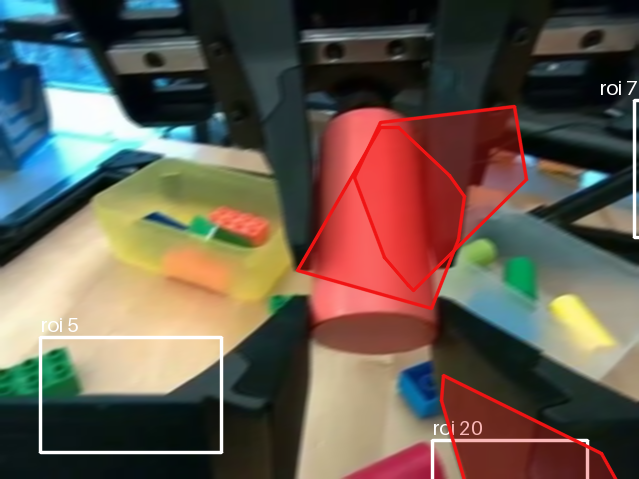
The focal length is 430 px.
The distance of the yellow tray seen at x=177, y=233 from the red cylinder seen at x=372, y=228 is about 12.3 in.
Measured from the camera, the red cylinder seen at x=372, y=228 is 3.8 in away.
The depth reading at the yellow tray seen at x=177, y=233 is 14.9 in.
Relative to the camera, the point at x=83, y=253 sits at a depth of 17.5 in.
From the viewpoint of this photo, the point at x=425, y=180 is 4.2 in away.
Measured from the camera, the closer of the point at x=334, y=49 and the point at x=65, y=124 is the point at x=334, y=49.
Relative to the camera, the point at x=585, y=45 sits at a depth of 5.3 in.
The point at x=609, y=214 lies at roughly 22.4 in from the camera.
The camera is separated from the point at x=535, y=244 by 17.2 in.
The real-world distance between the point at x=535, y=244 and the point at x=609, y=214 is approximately 8.4 in.
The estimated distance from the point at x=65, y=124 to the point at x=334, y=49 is 134.8 in.
